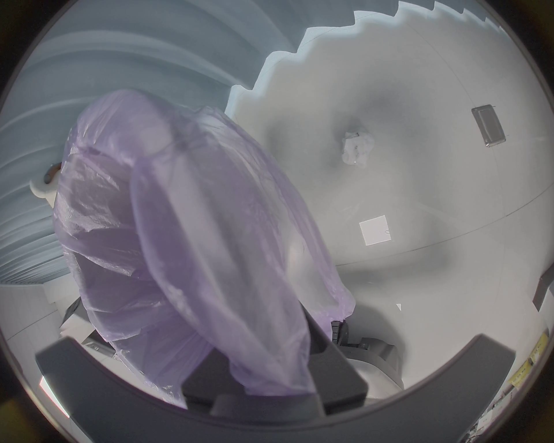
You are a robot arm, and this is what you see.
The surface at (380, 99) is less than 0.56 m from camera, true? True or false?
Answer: True.
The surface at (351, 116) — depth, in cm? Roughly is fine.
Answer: About 35 cm.
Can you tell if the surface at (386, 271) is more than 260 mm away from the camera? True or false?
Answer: True.
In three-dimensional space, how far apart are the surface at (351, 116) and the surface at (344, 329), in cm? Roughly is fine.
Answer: About 72 cm.
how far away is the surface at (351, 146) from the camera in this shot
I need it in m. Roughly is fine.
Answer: About 0.31 m.
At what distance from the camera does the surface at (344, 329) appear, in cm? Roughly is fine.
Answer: About 45 cm.
